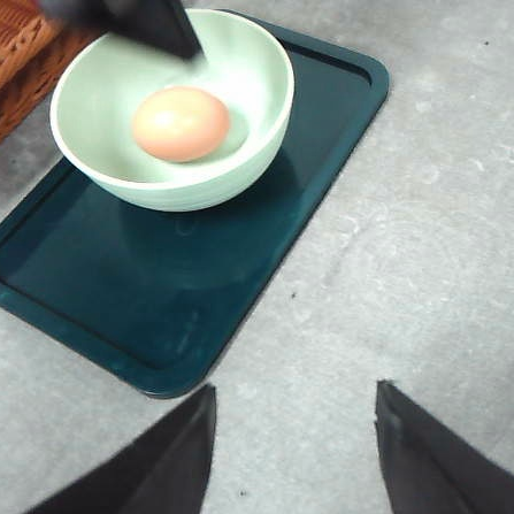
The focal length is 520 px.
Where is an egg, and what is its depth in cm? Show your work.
Position in the image: (181, 125)
Opposite edges: (132, 124), (229, 124)
Size in pixels = 229 - 132 = 97 px
True size: about 5.7 cm
Depth = focal length * true size / size in pixels = 520 * 5.7 / 97 = 30.6 cm
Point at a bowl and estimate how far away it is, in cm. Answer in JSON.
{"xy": [244, 68], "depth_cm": 31.8}
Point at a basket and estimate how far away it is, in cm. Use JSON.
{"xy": [14, 54], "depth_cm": 31.4}
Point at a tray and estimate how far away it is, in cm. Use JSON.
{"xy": [144, 290], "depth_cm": 29.9}
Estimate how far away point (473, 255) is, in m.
0.30
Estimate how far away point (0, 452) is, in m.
0.27
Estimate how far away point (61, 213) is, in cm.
32.7
